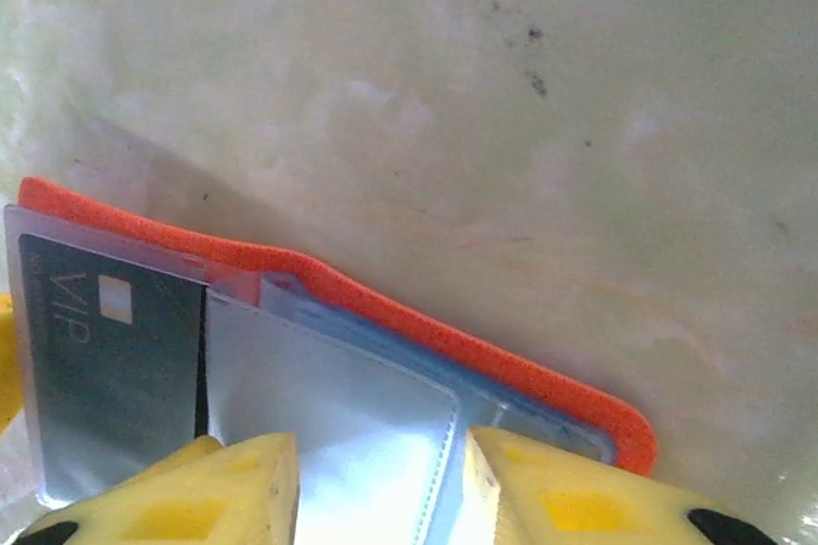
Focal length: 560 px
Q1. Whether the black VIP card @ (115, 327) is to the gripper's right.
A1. No

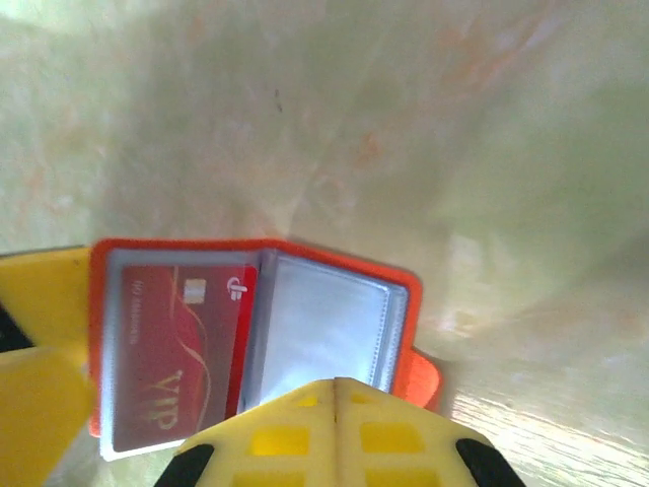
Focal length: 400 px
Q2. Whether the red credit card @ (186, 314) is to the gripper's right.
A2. No

